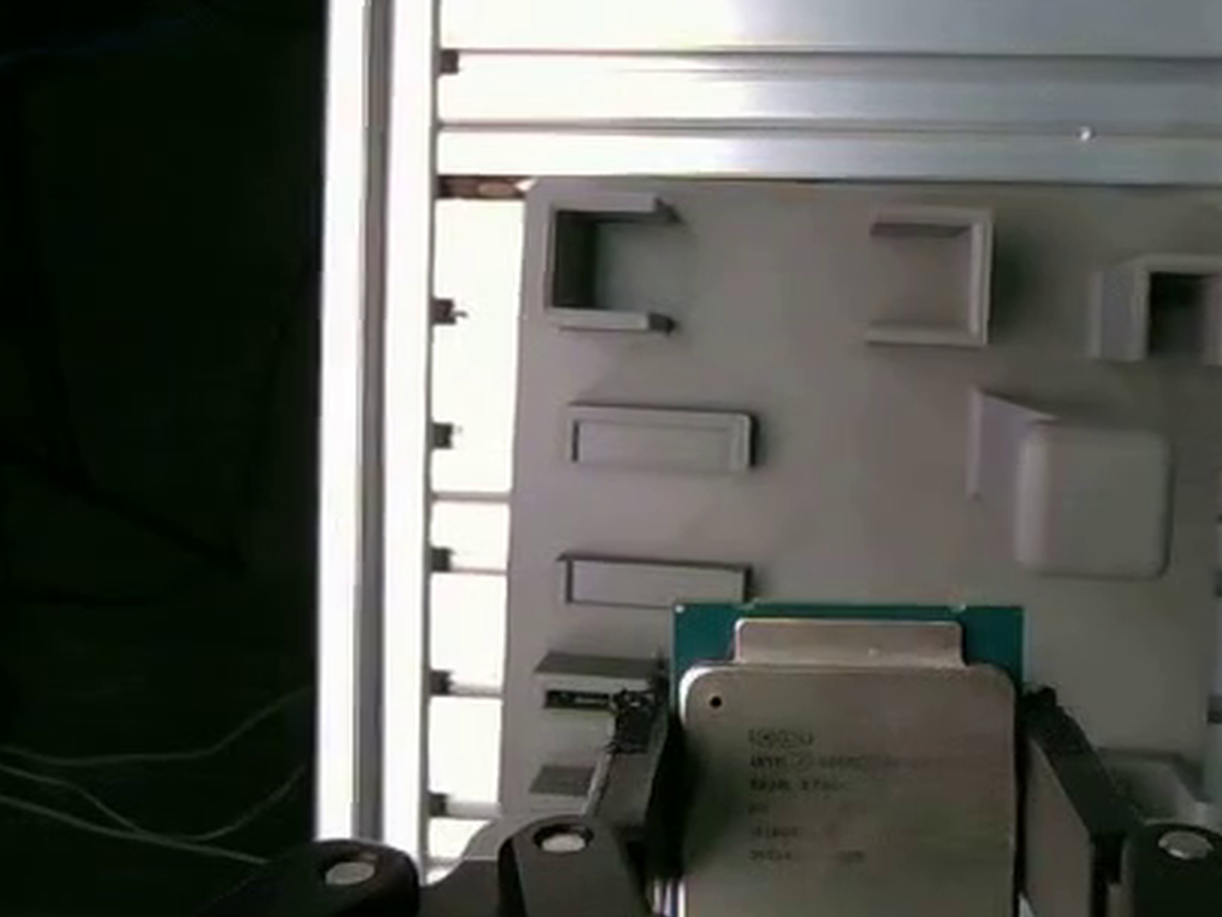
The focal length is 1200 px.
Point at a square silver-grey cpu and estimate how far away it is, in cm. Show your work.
Pixel: (849, 831)
Edges: (692, 793), (1015, 793)
Apparent size = 1015 - 692 = 323 px
Actual size ≈ 4.0 cm
Distance = focal length * actual size / apparent size = 1200 * 4.0 / 323 = 14.9 cm
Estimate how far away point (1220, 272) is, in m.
0.327
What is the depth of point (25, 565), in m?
1.249
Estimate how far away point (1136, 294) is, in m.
0.323
